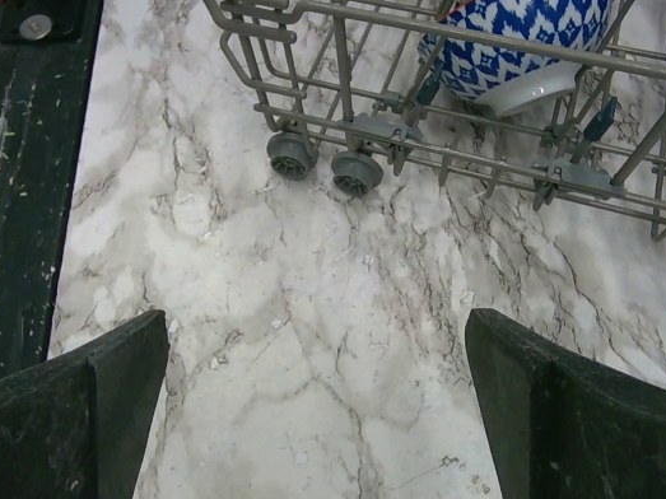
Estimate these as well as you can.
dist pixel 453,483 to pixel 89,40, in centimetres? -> It's about 45.2 centimetres.
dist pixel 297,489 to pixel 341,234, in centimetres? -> It's about 16.1 centimetres.
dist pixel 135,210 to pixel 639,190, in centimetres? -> It's about 35.4 centimetres.
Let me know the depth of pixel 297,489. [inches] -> Somewhere near 11.1 inches.
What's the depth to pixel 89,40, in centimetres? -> 44.0 centimetres from the camera.
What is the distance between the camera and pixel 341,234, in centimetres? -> Roughly 34.3 centimetres.
